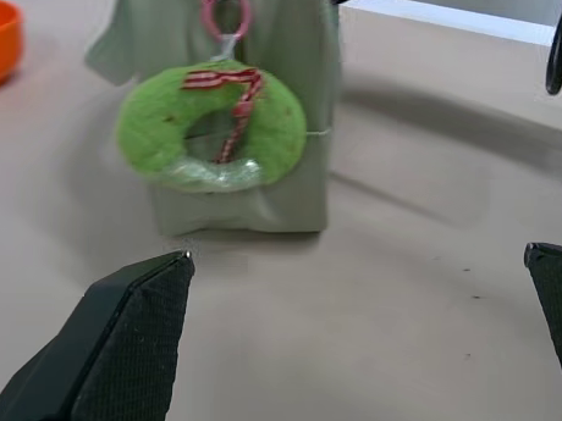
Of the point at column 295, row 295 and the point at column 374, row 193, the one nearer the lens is the point at column 295, row 295.
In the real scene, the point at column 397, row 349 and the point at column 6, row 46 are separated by 37.3cm, point to point.
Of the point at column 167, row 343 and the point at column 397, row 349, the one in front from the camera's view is the point at column 167, row 343.
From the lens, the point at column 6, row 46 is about 39.6cm away.
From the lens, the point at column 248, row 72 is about 20.7cm away.
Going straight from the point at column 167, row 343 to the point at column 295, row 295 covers 16.1cm.
